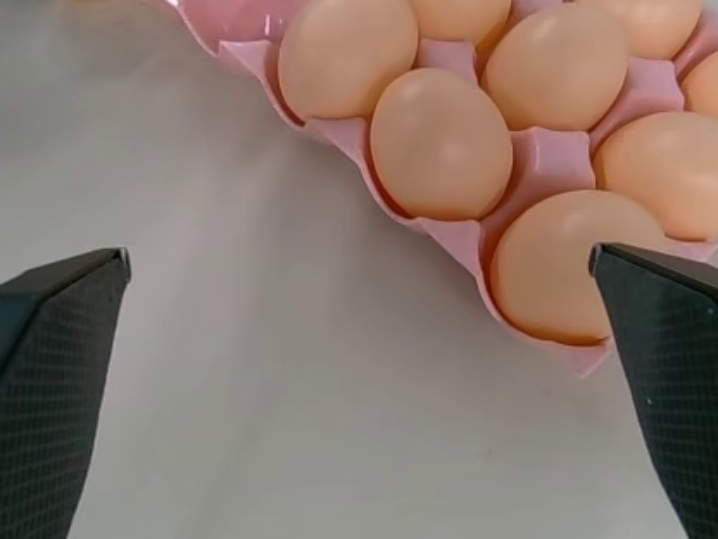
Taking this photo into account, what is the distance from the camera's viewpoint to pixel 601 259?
0.10m

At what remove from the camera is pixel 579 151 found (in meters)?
0.18

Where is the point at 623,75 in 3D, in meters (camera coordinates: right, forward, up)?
(0.075, 0.191, 0.055)

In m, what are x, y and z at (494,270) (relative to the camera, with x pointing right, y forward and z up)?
(0.034, 0.171, 0.000)

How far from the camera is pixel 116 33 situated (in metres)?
0.24

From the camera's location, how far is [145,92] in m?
0.23

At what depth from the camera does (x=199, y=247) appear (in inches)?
7.88

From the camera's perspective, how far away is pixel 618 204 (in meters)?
0.16

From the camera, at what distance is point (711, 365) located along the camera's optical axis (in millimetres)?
75

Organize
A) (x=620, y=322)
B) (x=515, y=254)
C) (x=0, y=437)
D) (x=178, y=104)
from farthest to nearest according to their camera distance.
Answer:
(x=178, y=104), (x=515, y=254), (x=620, y=322), (x=0, y=437)

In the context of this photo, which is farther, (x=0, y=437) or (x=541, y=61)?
(x=541, y=61)

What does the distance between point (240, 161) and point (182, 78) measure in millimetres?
44

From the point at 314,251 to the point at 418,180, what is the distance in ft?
0.15

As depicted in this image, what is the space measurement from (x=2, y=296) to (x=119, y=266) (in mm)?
28

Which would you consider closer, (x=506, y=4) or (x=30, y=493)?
(x=30, y=493)

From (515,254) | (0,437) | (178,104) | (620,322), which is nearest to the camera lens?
(0,437)

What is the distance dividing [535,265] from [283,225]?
79 millimetres

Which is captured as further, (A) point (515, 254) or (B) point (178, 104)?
(B) point (178, 104)

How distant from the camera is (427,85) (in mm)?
174

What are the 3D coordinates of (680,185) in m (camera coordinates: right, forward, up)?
(0.080, 0.171, 0.021)

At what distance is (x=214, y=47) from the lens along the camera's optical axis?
214mm

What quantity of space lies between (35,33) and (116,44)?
3.3 cm
